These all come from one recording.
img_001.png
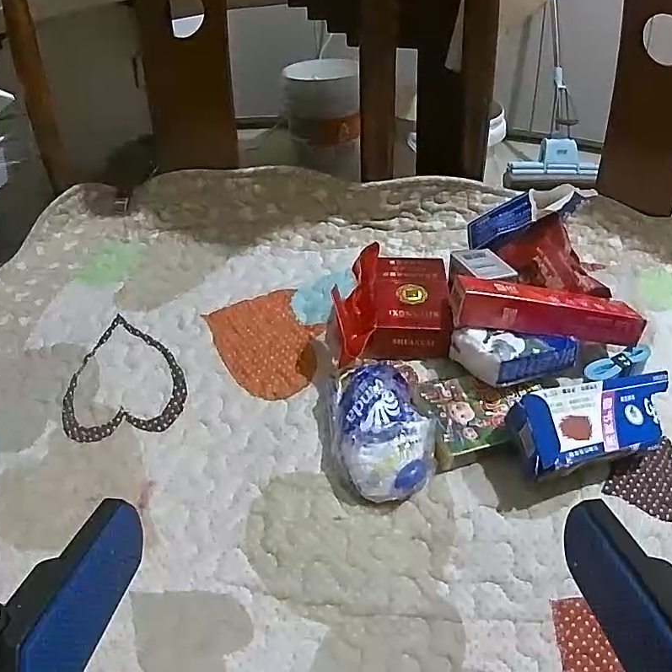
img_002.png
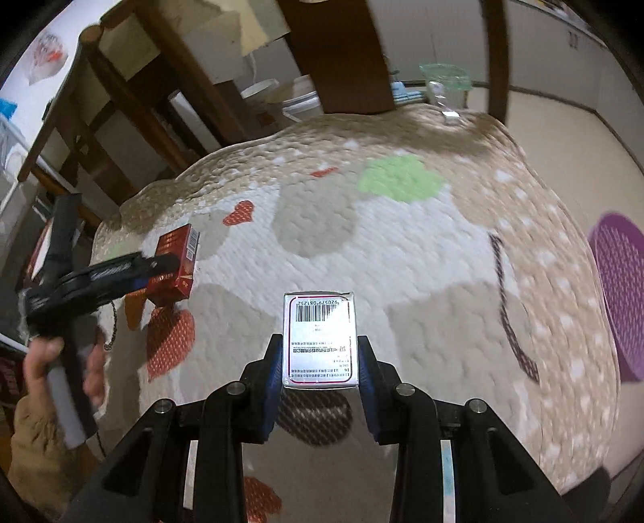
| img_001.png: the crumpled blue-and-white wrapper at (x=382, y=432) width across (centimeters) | 5.8 |
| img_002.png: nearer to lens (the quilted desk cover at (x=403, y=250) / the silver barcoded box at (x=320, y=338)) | silver barcoded box |
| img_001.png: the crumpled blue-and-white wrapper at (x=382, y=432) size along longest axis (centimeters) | 8.5 |
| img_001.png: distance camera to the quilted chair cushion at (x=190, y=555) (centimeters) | 26.8 |
